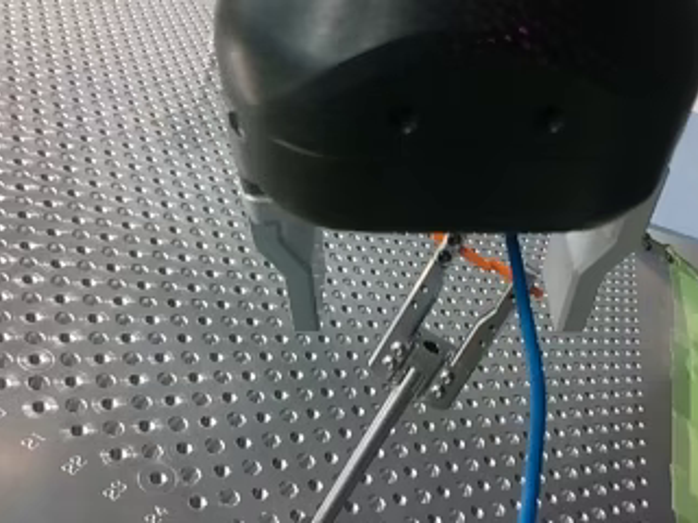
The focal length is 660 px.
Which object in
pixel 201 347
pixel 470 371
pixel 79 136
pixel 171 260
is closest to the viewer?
pixel 470 371

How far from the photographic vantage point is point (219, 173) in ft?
1.703

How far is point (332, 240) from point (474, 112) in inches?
16.65

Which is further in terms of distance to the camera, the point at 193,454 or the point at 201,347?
the point at 201,347

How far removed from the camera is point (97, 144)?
18.96 inches

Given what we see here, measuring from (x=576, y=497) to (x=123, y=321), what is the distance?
275mm

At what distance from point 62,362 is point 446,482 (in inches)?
7.89

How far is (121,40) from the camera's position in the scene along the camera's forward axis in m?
0.645

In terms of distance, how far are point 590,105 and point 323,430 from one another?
29.0 centimetres

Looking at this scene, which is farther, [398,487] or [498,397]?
[498,397]

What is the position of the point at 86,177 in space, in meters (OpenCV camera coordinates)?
(-0.170, -0.054, 0.445)

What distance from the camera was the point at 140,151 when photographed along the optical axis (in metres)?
0.499

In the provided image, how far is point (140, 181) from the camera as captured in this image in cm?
46.5

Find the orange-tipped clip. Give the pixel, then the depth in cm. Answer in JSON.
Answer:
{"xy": [432, 345], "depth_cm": 22.7}

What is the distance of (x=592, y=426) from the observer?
440 mm

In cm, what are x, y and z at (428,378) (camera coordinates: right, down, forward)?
(2.7, 4.0, 22.6)

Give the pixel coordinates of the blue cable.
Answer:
[535,378]

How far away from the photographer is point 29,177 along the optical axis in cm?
42.2

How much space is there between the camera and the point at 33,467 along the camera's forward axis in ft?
0.891
